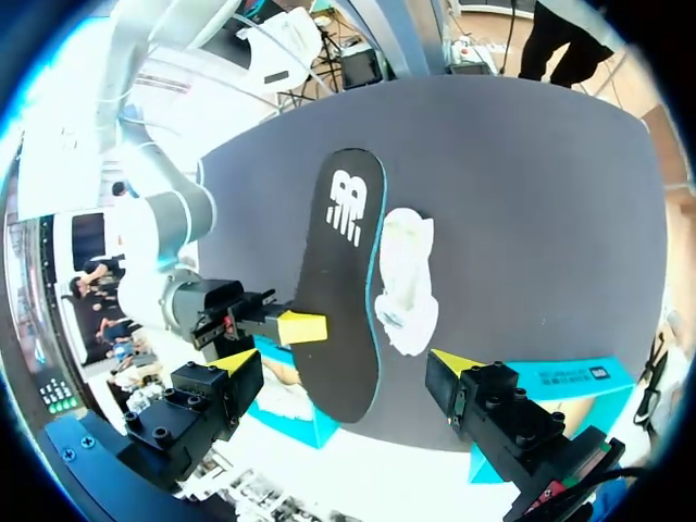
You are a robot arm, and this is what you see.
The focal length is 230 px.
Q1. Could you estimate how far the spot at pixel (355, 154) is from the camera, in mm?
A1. 170 millimetres.

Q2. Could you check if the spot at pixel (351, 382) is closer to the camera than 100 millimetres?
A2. Nope.

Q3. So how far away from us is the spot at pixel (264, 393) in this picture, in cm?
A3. 59.2 centimetres.

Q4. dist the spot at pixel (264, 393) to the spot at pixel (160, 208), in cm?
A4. 58.4 centimetres.

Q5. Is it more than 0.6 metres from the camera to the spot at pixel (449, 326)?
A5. Nope.

